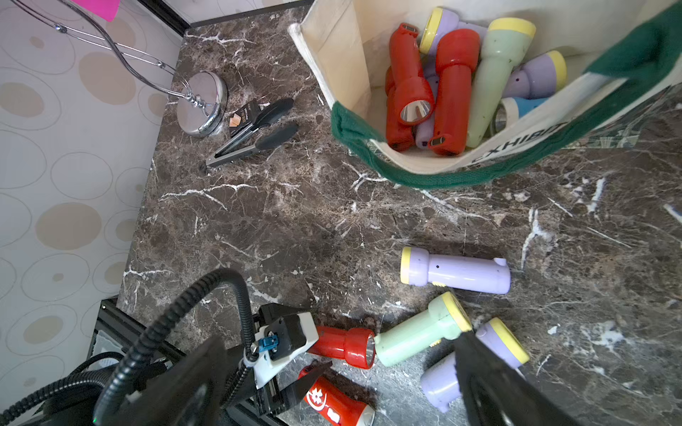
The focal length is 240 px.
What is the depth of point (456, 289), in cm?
31.5
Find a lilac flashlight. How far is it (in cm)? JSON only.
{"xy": [472, 274], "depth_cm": 28.1}
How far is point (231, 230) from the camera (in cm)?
48.4
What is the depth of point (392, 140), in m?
0.319
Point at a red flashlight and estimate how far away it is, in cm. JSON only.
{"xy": [413, 110], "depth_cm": 28.3}
